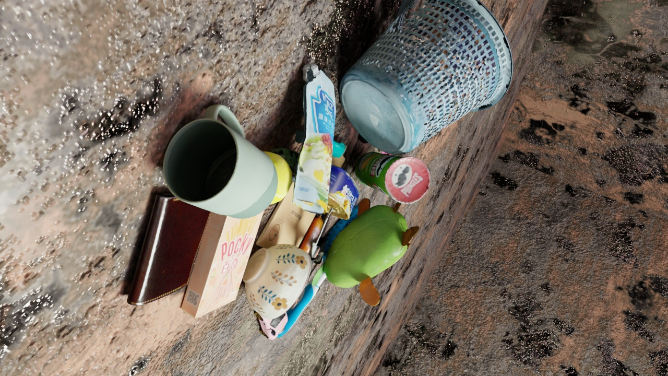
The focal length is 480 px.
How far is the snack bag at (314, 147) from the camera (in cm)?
63.8
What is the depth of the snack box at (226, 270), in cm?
61.7
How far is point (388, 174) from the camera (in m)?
0.794
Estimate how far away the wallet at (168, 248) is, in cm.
52.4
